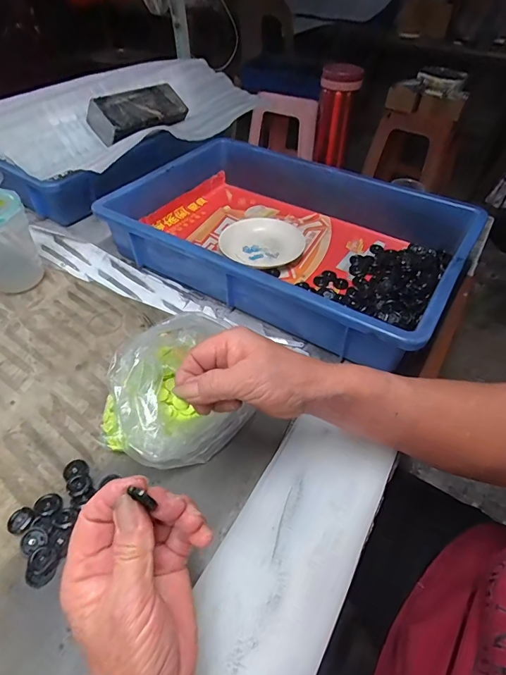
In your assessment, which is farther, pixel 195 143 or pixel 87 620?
pixel 195 143

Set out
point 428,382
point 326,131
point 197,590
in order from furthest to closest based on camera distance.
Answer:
point 326,131, point 428,382, point 197,590

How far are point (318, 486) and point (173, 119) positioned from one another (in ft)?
1.99

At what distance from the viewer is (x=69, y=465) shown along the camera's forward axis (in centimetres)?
34.7

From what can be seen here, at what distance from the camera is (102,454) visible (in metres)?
0.36

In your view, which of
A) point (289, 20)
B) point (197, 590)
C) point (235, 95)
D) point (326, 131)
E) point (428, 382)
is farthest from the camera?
point (289, 20)

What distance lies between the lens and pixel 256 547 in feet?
1.00

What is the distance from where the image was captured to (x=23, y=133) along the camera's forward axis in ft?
1.83

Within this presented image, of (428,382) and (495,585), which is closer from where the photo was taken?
(495,585)

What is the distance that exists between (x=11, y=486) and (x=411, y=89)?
1.53 meters

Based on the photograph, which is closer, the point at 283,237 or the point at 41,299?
the point at 41,299

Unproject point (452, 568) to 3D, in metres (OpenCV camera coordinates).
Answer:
(0.175, 0.203, 0.350)

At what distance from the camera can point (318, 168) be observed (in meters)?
0.59

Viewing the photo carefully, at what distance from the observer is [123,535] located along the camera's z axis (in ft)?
0.72

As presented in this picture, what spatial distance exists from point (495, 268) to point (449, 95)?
604 millimetres

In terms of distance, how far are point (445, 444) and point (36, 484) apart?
0.34m

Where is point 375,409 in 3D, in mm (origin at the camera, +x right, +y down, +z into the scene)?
(92, 54, 300)

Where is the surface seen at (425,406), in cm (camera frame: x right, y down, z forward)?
(13.0, 5.2, 30.3)

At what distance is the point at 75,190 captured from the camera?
0.59 metres

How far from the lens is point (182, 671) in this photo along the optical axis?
21.3 cm

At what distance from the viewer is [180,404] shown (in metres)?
0.29

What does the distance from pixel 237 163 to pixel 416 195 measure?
29.0 cm

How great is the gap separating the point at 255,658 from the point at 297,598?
0.145 feet
